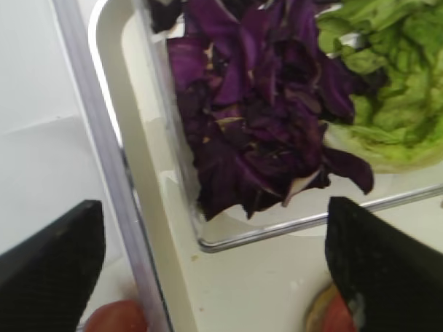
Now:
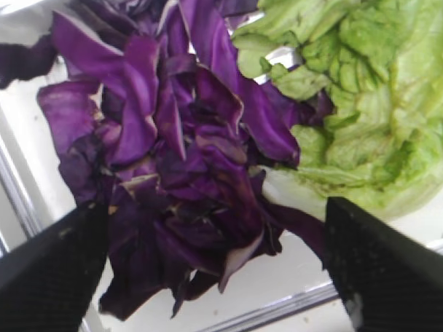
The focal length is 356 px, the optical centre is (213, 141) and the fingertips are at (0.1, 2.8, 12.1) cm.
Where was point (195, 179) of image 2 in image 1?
[273, 124]
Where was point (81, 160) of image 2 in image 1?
[195, 97]
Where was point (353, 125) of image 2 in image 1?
[401, 96]
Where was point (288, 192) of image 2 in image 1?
[342, 142]
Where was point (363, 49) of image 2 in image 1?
[420, 41]
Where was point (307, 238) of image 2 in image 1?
[354, 174]
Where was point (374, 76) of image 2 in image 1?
[423, 62]
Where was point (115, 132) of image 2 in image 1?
[216, 82]
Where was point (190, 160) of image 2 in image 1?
[275, 108]
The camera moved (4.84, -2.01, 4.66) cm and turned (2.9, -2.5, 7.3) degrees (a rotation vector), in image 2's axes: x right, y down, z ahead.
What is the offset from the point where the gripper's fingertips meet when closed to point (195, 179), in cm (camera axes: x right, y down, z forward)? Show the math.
Same point in image 1: (273, 124)
Lens distortion: small
Without the rotation = (273, 124) rotated by (-2.9, 2.5, -7.3) degrees = (287, 133)
Disparity in x = 287 − 195 = 92 px
Pixels from centre = 287 − 213 = 74 px
Depth = (focal length × move right − pixels from centre × move ahead) ÷ disparity = (356 × 4.84 − 74 × 4.66) ÷ 92 = (1723.04 − 344.84) ÷ 92 = 1378.2 ÷ 92 = 15.0 cm
Right of the camera = (x − centre x) × depth ÷ focal length = (195 − 213) × 15.0 ÷ 356 = -0.8 cm
Down from the camera = (y − centre y) × depth ÷ focal length = (179 − 141) × 15.0 ÷ 356 = 1.6 cm
From the fingertips = (right, down, depth) − fingertips = (-0.8, 1.6, 15.0) − (0.1, 2.8, 12.1) = (-0.9, -1.2, 2.9) cm
Would closing now pinch that exact spot? no
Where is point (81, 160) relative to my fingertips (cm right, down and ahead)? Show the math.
Same point in image 1: (195, 97)
Lens distortion: small
Without the rotation = (195, 97) rotated by (-2.9, 2.5, -7.3) degrees = (206, 117)
Disparity in x = 206 − 81 = 125 px
Pixels from centre = 206 − 213 = -7 px
Depth = (focal length × move right − pixels from centre × move ahead) ÷ disparity = (356 × 4.84 − (-7) × 4.66) ÷ 125 = (1723.04 − (-32.62)) ÷ 125 = 1755.66 ÷ 125 = 14.0 cm
Right of the camera = (x − centre x) × depth ÷ focal length = (81 − 213) × 14.0 ÷ 356 = -5.2 cm
Down from the camera = (y − centre y) × depth ÷ focal length = (160 − 141) × 14.0 ÷ 356 = 0.7 cm
From the fingertips = (right, down, depth) − fingertips = (-5.2, 0.7, 14.0) − (0.1, 2.8, 12.1) = (-5.3, -2.1, 1.9) cm
Would closing now pinch that exact spot? no
